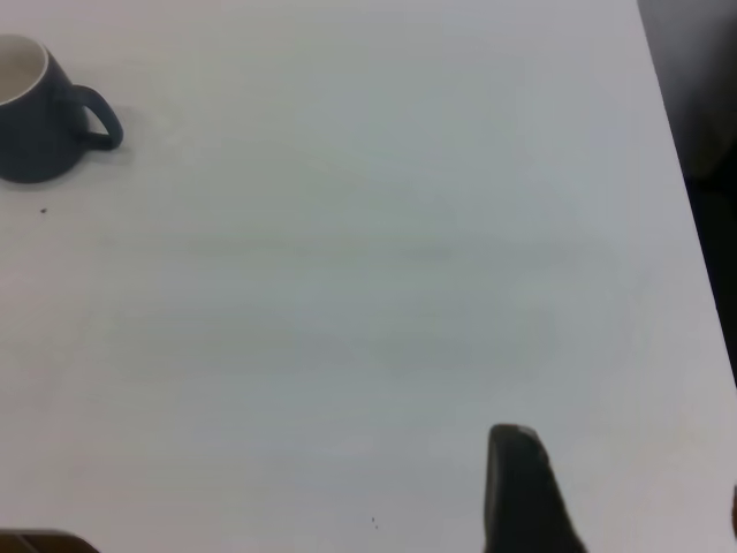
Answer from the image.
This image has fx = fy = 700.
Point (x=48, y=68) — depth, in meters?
About 0.508 m.

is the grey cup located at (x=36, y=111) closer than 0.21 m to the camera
no

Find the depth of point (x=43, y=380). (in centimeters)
About 49.5 cm.

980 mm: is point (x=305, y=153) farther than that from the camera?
no

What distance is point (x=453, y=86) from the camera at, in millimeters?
Around 637 mm.

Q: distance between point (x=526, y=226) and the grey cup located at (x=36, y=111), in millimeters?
380 mm

